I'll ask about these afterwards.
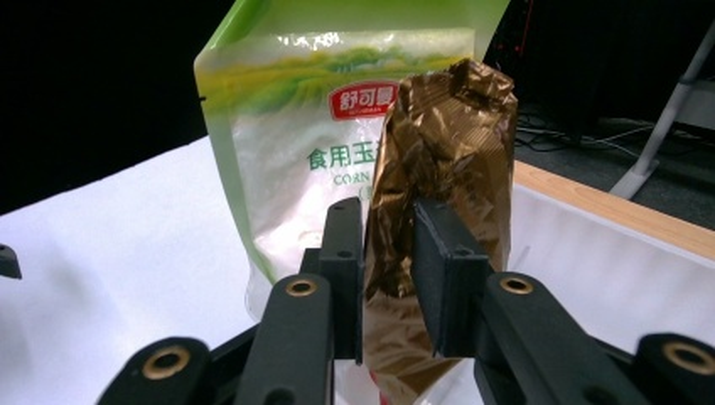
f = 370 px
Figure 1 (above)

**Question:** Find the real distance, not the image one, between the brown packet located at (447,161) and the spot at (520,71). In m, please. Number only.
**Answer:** 2.034

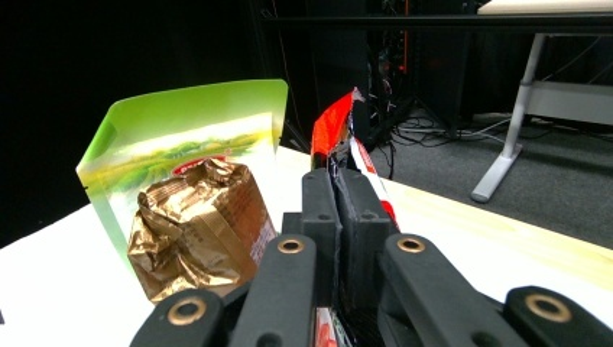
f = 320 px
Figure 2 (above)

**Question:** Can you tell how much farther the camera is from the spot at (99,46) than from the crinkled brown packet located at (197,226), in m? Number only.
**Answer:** 0.854

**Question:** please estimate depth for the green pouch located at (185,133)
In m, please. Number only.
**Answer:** 0.231

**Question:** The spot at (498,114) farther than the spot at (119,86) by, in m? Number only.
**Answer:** 0.746

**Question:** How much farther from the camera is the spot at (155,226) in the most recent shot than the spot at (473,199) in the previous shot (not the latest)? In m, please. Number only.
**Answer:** 0.064

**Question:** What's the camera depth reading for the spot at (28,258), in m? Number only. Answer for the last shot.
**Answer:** 0.400

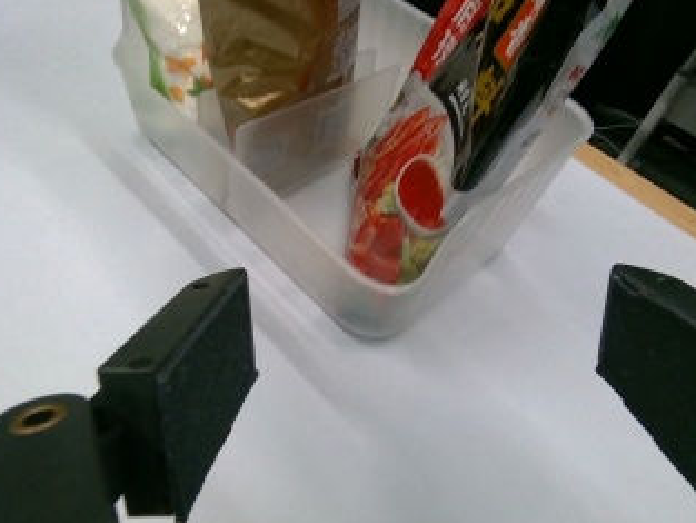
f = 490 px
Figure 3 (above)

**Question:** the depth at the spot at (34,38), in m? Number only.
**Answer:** 0.361

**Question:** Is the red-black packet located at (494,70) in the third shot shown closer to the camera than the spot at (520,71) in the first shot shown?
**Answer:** yes

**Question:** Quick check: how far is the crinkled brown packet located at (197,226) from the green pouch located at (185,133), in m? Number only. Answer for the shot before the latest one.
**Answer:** 0.095

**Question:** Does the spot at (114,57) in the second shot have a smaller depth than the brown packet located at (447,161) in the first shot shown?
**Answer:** no

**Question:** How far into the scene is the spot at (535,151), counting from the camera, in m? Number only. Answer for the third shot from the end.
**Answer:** 1.632

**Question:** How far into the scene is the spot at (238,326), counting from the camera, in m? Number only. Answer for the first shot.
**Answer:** 0.251

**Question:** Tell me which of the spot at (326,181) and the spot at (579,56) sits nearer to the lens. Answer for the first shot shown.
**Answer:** spot at (326,181)

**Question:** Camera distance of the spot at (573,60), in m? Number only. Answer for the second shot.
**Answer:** 1.393

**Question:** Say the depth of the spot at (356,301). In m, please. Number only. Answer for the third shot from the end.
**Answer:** 0.076

